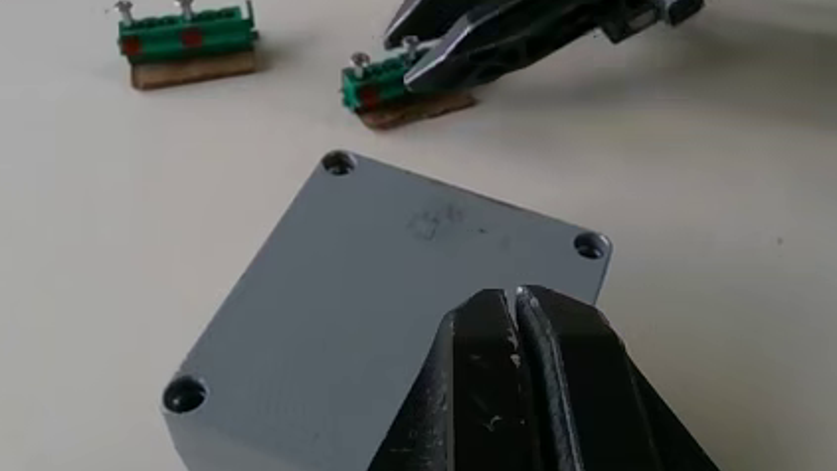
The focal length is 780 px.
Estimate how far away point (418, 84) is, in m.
0.26
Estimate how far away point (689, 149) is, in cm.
25.7
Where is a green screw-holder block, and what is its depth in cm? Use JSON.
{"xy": [173, 38], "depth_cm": 27.4}
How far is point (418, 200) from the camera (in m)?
0.18
